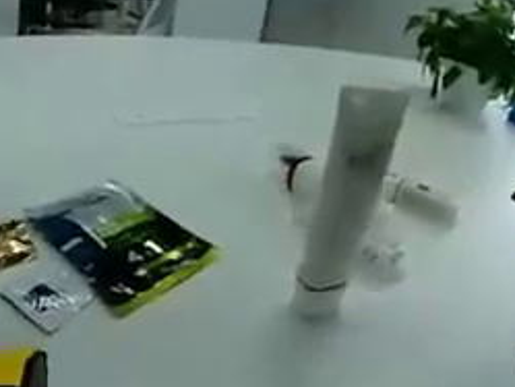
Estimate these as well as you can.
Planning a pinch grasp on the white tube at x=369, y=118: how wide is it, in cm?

4.1 centimetres

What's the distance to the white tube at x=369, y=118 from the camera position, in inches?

10.7 inches

